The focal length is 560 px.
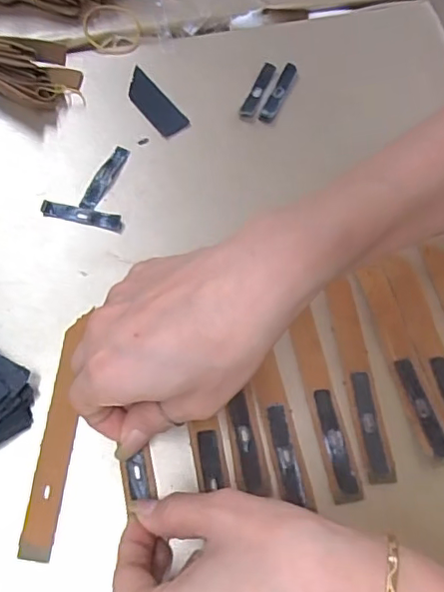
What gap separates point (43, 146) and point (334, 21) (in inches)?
9.85

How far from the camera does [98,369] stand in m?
0.24

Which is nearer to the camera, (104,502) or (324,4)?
(104,502)

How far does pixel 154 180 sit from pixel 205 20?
15.7cm

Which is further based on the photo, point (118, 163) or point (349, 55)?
point (349, 55)

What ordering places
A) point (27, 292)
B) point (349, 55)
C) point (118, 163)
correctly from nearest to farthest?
point (27, 292), point (118, 163), point (349, 55)

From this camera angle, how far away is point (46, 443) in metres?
0.30

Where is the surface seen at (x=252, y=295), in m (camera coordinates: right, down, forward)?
(0.012, -0.001, 0.230)

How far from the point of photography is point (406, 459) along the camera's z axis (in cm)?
30.5

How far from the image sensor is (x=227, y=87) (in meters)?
0.40

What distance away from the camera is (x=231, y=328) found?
231 mm

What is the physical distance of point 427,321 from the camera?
1.101ft

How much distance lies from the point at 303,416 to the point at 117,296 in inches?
4.86

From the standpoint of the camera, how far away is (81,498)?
0.29 m

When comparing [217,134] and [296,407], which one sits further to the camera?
[217,134]

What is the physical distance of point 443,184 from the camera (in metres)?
0.26

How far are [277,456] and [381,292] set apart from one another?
0.11m

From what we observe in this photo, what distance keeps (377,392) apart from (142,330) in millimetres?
148

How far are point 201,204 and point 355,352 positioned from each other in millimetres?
132

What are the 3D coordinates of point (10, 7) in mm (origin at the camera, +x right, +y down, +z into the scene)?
(-165, -224, 408)

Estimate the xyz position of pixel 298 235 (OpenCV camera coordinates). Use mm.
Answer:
(32, -26, 237)

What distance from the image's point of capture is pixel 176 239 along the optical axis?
1.141ft

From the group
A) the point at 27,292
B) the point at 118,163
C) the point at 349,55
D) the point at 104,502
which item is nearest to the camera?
the point at 104,502
